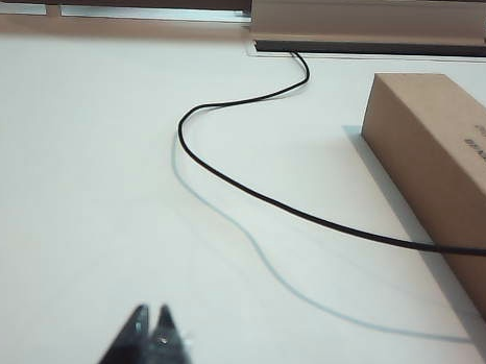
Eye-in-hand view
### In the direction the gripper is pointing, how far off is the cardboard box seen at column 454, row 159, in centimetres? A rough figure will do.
21 cm

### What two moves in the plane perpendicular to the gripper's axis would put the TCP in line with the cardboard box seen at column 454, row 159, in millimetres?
right 176 mm, down 89 mm

